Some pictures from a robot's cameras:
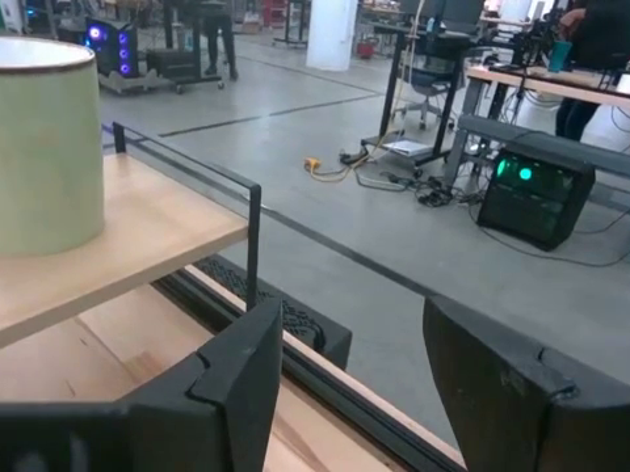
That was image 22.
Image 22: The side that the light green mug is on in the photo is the left.
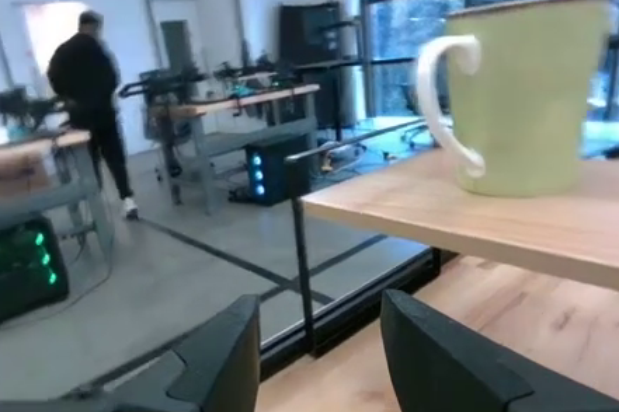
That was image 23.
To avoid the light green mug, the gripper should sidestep left.
